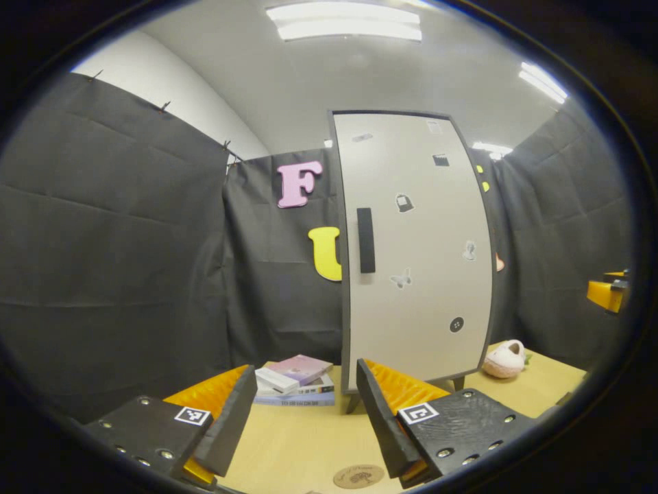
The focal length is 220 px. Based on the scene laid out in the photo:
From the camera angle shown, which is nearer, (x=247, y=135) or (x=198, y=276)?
(x=198, y=276)

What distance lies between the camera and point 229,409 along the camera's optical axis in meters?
0.072

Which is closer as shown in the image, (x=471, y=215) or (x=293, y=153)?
(x=471, y=215)

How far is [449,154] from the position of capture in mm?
511

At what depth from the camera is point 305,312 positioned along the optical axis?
1080 millimetres

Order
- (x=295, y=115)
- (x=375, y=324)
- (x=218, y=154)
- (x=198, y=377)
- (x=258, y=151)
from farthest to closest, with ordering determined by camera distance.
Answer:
(x=258, y=151)
(x=295, y=115)
(x=218, y=154)
(x=198, y=377)
(x=375, y=324)

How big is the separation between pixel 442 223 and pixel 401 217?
0.109m

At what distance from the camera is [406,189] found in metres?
0.506

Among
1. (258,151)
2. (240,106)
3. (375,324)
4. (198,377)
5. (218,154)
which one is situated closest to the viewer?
(375,324)

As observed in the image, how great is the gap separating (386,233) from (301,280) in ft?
2.417

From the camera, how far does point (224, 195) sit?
1.280 metres

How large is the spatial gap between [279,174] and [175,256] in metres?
0.896

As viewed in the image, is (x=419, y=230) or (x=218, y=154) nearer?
(x=419, y=230)

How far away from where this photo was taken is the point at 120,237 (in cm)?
54.9

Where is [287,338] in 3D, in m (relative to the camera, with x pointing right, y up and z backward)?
(-0.206, -0.549, -1.048)

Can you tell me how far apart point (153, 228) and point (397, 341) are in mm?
1024

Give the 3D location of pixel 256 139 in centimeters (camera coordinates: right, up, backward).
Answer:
(-105.5, 187.1, -283.3)

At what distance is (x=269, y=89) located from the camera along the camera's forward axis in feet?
6.224

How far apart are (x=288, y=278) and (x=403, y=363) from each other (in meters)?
0.817

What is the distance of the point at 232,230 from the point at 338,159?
92.4 cm

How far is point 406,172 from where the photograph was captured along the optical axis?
0.513 metres

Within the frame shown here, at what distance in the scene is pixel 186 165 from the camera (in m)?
0.955

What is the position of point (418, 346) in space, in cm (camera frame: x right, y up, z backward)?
(22.5, -26.9, -45.0)
